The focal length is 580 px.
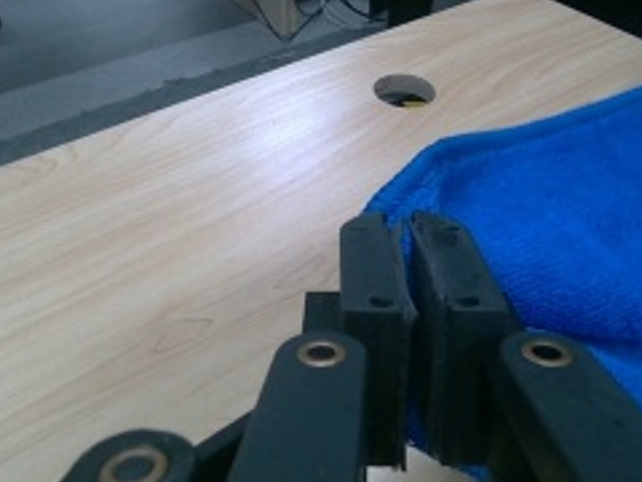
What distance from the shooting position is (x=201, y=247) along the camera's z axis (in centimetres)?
33.6

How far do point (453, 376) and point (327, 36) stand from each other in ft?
5.821

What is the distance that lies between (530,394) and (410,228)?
0.169ft

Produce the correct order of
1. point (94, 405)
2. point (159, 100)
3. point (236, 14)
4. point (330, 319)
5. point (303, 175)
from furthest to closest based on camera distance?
point (236, 14), point (159, 100), point (303, 175), point (94, 405), point (330, 319)

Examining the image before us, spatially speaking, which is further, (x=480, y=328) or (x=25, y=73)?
(x=25, y=73)

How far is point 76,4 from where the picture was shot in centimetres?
182.3

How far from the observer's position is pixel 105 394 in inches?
10.66

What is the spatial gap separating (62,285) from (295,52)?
57.77 inches

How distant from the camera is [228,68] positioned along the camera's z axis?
1597 millimetres

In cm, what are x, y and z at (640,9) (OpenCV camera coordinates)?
(67.9, -49.2, 119.2)

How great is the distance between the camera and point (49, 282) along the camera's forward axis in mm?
316

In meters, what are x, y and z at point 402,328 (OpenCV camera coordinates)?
(0.011, 0.012, 0.081)

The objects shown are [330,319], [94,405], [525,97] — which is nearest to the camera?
[330,319]

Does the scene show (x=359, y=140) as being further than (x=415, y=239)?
Yes

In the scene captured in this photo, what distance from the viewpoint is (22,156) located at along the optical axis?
130.7 cm

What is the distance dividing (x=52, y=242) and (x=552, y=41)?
45.1cm

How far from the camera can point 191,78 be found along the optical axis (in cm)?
155.4

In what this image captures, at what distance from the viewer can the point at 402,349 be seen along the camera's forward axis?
81mm

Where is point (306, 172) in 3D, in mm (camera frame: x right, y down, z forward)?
(-9, -45, 383)

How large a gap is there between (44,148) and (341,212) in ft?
3.867

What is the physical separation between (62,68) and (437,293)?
1710 mm

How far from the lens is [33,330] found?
29.5 centimetres

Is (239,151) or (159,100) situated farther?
(159,100)
